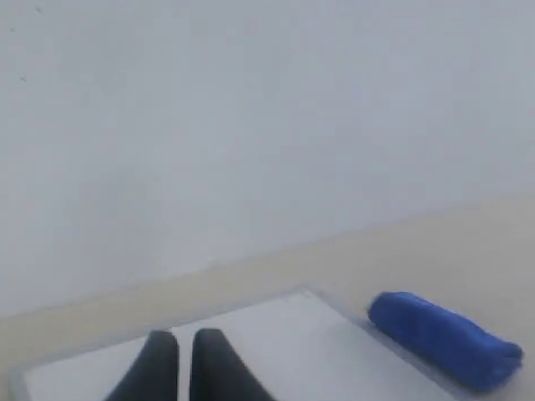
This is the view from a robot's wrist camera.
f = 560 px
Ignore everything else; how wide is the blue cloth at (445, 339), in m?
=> 0.061 m
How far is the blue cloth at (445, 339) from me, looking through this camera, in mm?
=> 586 mm
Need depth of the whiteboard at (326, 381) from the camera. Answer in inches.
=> 22.6 in
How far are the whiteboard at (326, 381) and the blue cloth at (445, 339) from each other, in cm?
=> 13.3 cm
